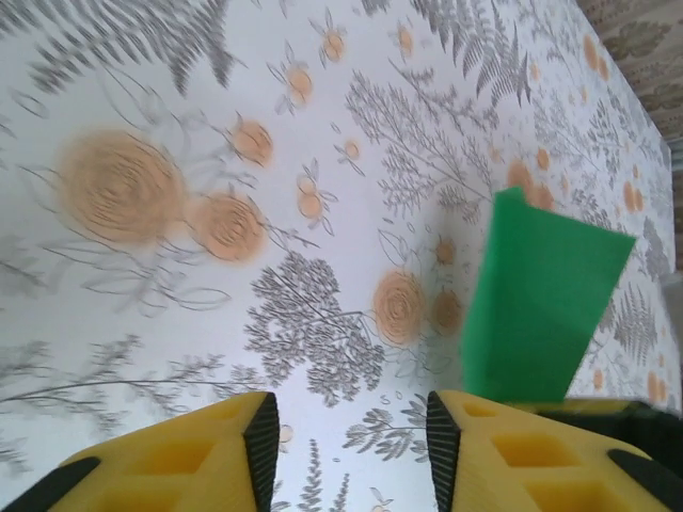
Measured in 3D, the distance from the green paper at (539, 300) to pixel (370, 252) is 0.089 m.
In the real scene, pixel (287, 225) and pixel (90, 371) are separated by 0.094 m, point to point.
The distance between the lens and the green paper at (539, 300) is 0.210 m.
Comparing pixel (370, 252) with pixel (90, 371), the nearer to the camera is pixel (90, 371).
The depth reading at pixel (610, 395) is 0.420 m.
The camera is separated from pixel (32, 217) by 0.128 m.
